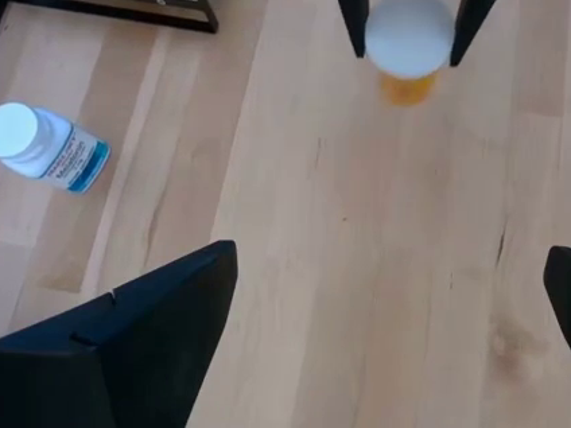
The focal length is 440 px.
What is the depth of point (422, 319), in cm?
34.8
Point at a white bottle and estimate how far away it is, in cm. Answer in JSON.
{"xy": [42, 146], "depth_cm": 30.2}
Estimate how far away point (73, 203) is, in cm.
36.6
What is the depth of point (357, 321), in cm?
34.8
